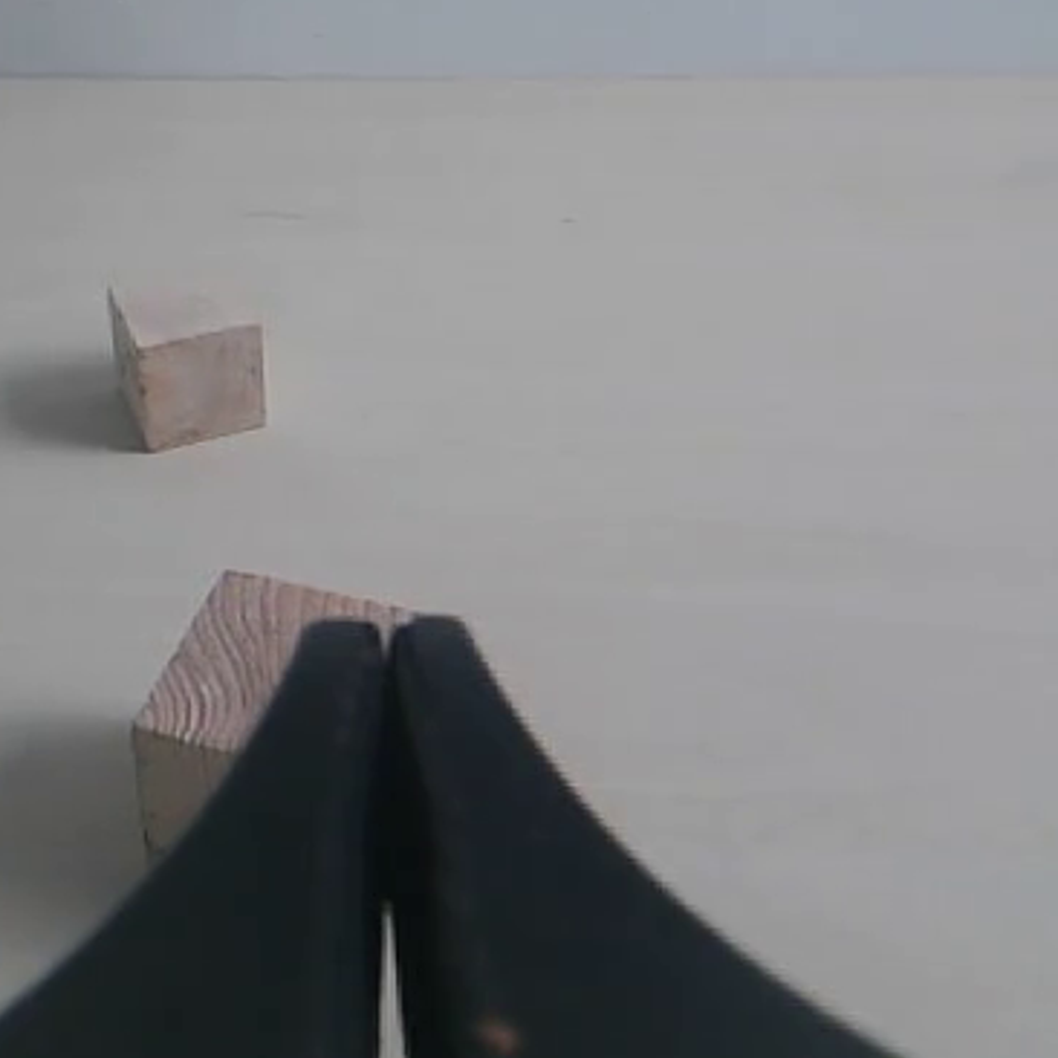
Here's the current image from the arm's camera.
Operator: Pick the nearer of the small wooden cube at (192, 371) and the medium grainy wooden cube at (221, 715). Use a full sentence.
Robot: Out of the small wooden cube at (192, 371) and the medium grainy wooden cube at (221, 715), closest to the camera is the medium grainy wooden cube.
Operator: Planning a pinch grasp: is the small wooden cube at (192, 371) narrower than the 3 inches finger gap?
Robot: Yes.
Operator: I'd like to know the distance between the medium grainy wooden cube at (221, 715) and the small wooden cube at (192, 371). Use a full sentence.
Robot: The straight-line distance between the medium grainy wooden cube at (221, 715) and the small wooden cube at (192, 371) is 6.2 inches.
